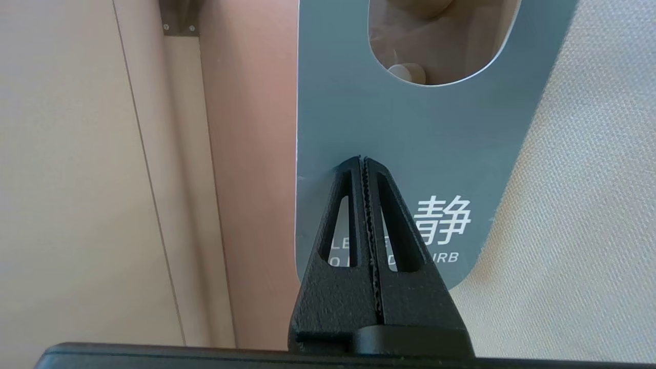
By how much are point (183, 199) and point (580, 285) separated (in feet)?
1.608

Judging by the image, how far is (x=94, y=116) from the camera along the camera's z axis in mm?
390

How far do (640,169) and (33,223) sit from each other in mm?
529

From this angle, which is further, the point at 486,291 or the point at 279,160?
the point at 279,160

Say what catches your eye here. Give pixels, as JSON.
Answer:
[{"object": "sign", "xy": [410, 127]}]

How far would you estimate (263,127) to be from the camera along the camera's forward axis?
0.422 metres

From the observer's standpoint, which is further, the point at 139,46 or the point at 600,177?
the point at 139,46

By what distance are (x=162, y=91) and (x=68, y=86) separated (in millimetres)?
104

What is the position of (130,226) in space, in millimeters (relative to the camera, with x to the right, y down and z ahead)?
(-275, 56, 457)

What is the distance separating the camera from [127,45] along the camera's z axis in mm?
393

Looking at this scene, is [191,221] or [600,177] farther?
[191,221]

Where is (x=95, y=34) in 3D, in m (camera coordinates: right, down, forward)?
(-0.260, -0.169, 0.365)

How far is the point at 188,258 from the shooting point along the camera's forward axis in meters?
0.534

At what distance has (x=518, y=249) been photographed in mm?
179

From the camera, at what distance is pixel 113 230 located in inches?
17.38

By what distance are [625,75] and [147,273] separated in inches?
21.92

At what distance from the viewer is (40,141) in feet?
1.183

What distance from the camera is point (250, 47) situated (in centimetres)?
39.4
